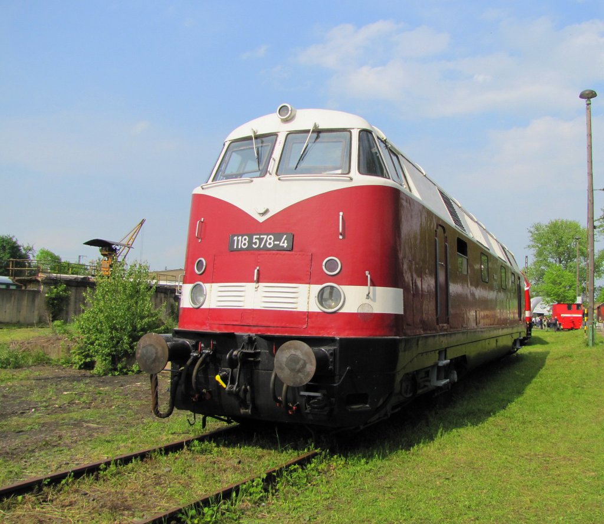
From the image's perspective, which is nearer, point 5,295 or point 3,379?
point 3,379

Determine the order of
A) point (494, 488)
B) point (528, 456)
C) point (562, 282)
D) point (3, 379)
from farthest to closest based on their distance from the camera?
point (562, 282) > point (3, 379) > point (528, 456) > point (494, 488)

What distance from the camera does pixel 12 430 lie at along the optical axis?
669 centimetres

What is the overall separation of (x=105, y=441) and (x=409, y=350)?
3619 millimetres

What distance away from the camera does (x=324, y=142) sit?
20.2 feet

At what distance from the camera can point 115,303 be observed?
13.0 meters

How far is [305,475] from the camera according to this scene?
15.9 ft

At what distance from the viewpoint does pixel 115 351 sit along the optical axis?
1259 centimetres

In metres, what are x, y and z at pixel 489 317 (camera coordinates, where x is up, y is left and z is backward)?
(-1.14, -3.81, -10.73)

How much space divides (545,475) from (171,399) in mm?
3871

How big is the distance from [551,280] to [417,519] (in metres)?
47.1

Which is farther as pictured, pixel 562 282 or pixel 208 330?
pixel 562 282

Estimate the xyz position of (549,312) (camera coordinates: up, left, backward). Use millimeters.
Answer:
(-5823, -28739, -61500)

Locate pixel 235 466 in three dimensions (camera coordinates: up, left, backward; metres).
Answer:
(-1.97, 0.64, -5.09)

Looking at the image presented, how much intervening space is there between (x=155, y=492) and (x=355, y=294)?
2560mm

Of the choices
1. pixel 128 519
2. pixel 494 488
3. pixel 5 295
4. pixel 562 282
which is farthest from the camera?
pixel 562 282

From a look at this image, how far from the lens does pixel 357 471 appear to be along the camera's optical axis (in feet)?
16.4

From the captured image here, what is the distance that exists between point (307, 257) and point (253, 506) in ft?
7.96

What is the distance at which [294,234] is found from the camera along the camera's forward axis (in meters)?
5.65

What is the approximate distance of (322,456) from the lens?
5328 mm

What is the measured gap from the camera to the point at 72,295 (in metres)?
30.6

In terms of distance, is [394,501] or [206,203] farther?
[206,203]

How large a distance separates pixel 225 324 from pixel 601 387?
24.2ft
